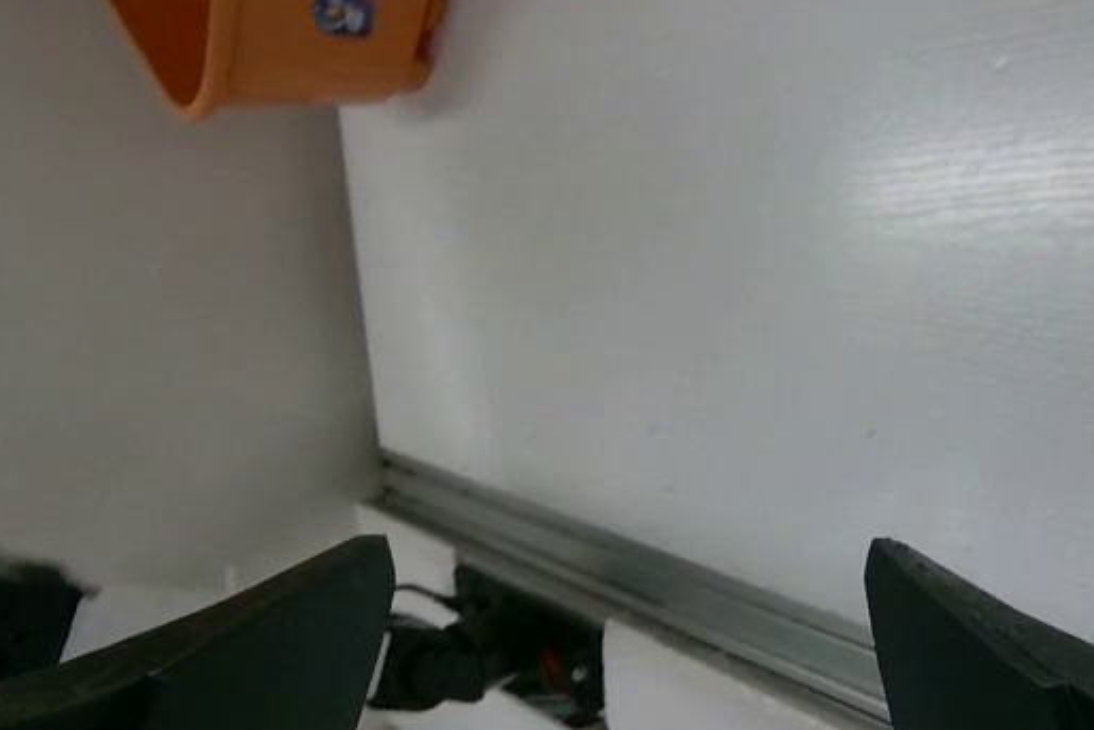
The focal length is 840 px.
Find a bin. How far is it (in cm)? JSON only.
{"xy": [235, 24], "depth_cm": 48.7}
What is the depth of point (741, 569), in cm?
51.1
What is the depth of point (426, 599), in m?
0.766
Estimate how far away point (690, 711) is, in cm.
56.2
